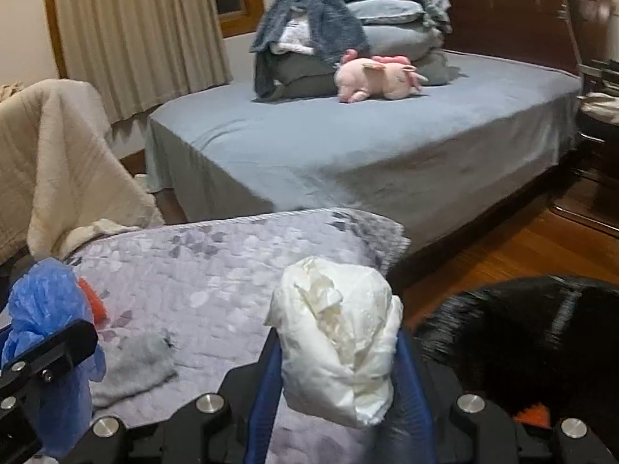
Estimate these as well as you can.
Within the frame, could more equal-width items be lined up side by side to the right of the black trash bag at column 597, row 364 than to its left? No
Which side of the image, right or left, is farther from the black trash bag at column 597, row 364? Left
